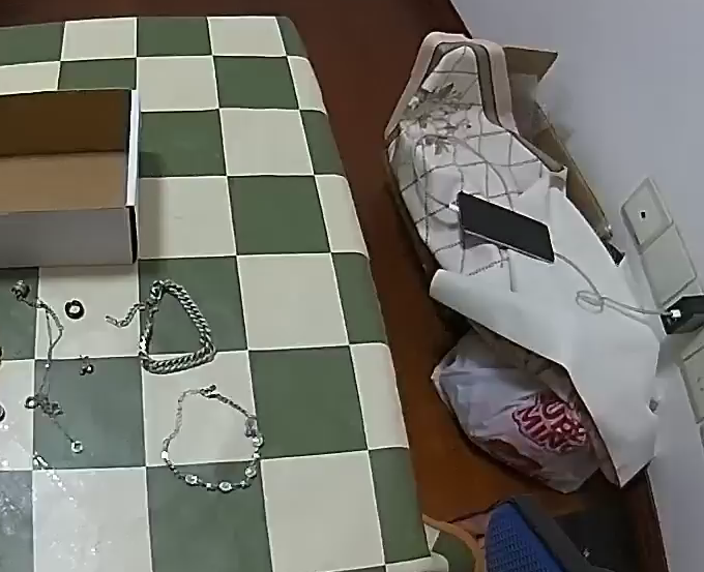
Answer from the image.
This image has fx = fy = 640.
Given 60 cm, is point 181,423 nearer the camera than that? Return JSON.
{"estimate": true}
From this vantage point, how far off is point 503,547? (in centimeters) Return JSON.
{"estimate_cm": 10.5}
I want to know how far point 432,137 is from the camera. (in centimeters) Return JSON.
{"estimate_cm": 92.0}
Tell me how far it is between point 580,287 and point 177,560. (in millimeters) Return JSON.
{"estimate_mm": 652}
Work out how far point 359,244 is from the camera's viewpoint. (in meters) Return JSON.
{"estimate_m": 0.508}
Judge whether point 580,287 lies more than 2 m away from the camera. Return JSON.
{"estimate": false}
